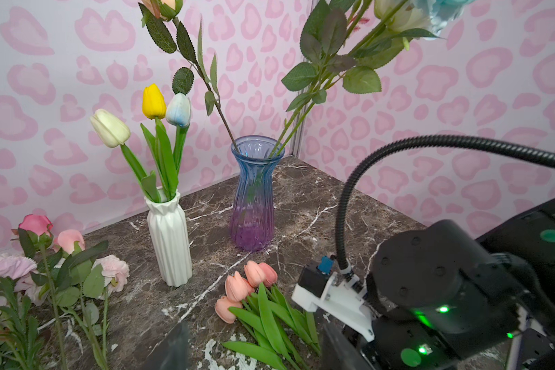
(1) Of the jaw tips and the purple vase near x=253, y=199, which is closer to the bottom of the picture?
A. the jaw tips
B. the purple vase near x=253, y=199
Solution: A
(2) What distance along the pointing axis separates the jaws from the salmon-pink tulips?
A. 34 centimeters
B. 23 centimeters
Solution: B
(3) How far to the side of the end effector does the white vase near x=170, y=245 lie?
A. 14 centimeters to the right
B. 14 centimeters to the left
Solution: B
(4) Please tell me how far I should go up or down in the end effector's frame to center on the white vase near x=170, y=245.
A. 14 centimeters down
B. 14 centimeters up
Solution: A
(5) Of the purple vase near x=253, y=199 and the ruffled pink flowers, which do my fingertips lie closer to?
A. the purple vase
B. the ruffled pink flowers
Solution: A
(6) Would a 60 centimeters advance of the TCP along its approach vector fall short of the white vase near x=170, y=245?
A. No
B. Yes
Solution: A
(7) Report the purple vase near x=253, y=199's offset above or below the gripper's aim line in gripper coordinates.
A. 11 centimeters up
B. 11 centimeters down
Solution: B
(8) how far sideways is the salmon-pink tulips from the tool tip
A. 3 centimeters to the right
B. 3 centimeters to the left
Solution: B
